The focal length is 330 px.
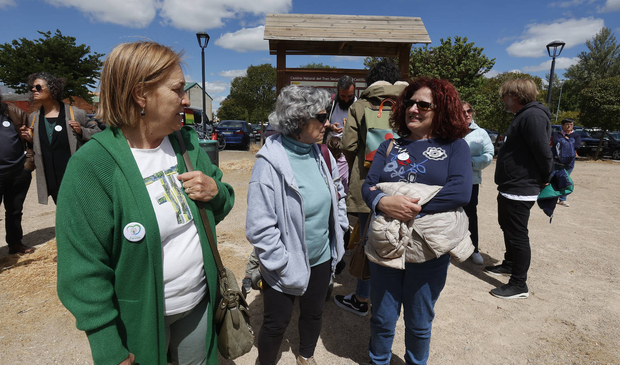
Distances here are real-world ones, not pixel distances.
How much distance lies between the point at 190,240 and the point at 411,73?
1663 centimetres

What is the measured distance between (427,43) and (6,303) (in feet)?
22.1

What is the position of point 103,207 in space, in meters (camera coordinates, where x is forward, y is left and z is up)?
(1.17, 0.74, -0.09)

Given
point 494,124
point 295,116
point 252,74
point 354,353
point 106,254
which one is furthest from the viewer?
point 252,74

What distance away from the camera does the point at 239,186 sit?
28.7 ft

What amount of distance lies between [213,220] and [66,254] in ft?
1.92

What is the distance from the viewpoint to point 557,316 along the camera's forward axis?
3154 mm

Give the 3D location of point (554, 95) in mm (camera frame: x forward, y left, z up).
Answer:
(53500, -39961, 14253)

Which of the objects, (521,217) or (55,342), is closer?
(55,342)

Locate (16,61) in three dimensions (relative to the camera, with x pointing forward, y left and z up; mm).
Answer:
(24938, 22300, 9219)

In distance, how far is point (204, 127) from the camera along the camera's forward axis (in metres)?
12.3

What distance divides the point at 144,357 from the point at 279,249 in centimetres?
82

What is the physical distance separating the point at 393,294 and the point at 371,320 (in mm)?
278

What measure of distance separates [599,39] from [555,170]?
51333 millimetres

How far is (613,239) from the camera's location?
530cm

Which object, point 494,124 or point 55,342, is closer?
point 55,342

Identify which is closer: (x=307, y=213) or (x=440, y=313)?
(x=307, y=213)

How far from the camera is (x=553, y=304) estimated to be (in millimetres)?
3369

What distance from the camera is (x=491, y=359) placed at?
8.54 feet

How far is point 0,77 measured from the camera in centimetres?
2538

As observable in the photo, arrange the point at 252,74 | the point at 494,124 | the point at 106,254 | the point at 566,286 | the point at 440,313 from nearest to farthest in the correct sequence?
the point at 106,254 < the point at 440,313 < the point at 566,286 < the point at 494,124 < the point at 252,74

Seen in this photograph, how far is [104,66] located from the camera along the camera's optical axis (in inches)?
50.9

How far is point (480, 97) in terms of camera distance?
16172 mm
